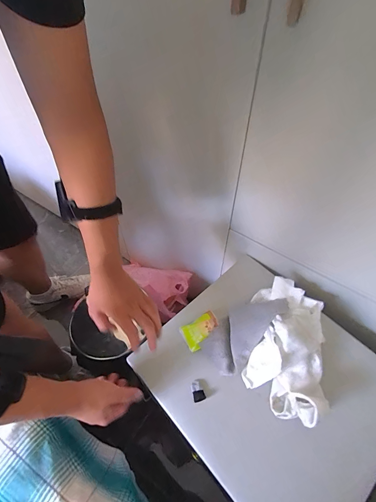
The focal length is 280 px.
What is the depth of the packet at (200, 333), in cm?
53.0
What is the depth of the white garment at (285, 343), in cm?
48.8
